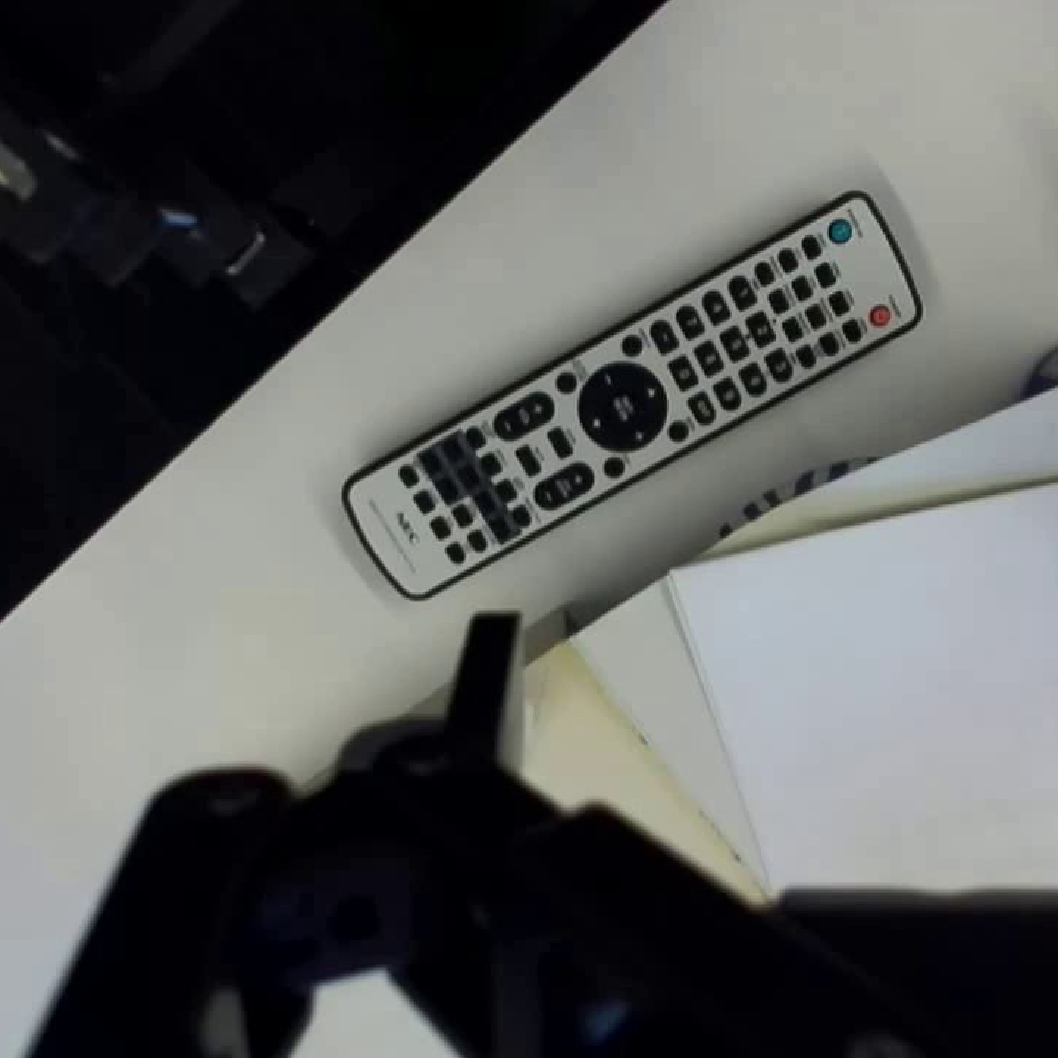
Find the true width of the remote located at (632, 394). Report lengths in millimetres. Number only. 50
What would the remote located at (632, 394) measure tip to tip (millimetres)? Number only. 211
